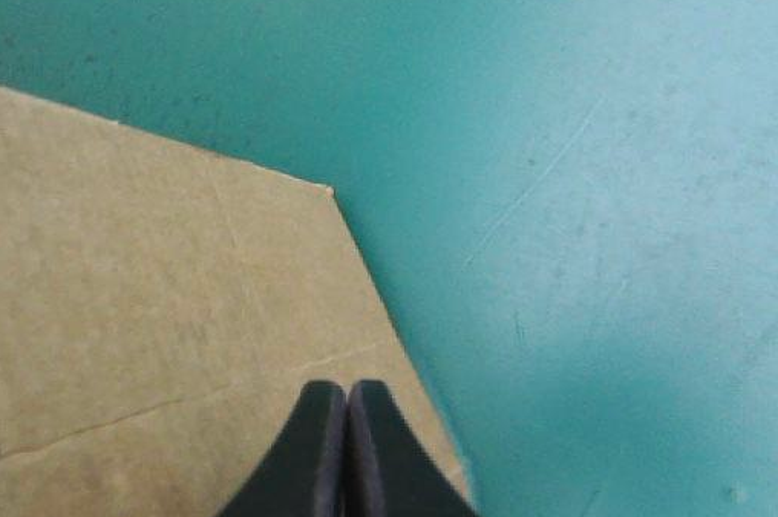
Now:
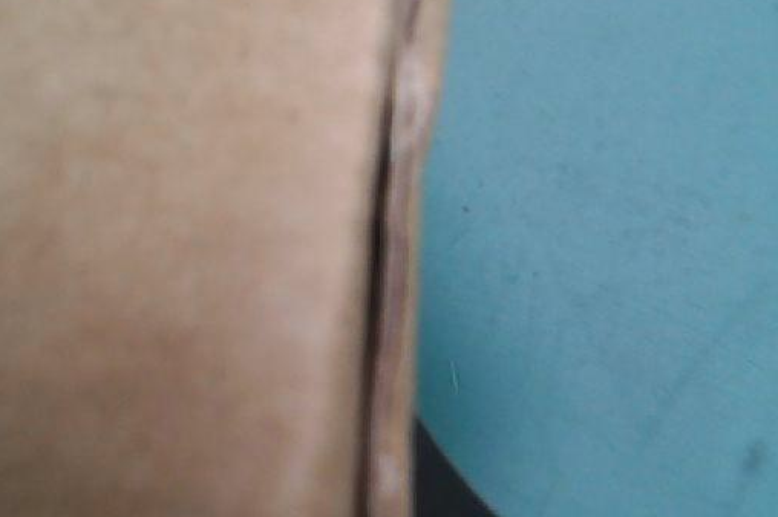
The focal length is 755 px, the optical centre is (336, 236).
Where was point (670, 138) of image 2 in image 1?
[750, 79]
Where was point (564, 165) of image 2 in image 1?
[633, 115]
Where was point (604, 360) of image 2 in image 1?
[677, 312]
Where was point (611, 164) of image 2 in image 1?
[684, 110]
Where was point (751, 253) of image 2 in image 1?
out of view
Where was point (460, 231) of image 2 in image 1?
[525, 185]
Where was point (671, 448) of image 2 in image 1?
[754, 406]
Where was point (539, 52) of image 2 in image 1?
[607, 4]
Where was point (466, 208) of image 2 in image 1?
[531, 163]
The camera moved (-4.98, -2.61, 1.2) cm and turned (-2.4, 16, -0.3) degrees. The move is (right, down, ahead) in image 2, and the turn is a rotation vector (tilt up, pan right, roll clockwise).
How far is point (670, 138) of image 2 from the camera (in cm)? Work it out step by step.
Match in image 1: (750, 79)
Lens distortion: small
With the camera's turn undone = (750, 79) rotated by (2.4, -16, 0.3) degrees = (510, 65)
Disparity in x = 510 - 670 = -160 px
Pixels from centre = 510 - 336 = 174 px
Depth = (focal length * move right - pixels from centre * move ahead) / disparity = (755 * (-4.98) - 174 * 1.2) / (-160) = (-3759.9 - 208.8) / (-160) = -3968.7 / (-160) = 24.8 cm
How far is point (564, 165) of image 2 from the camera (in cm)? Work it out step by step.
Match in image 1: (633, 115)
Lens distortion: small
With the camera's turn undone = (633, 115) rotated by (2.4, -16, 0.3) degrees = (410, 92)
Disparity in x = 410 - 564 = -154 px
Pixels from centre = 410 - 336 = 74 px
Depth = (focal length * move right - pixels from centre * move ahead) / disparity = (755 * (-4.98) - 74 * 1.2) / (-154) = (-3759.9 - 88.8) / (-154) = -3848.7 / (-154) = 25.0 cm
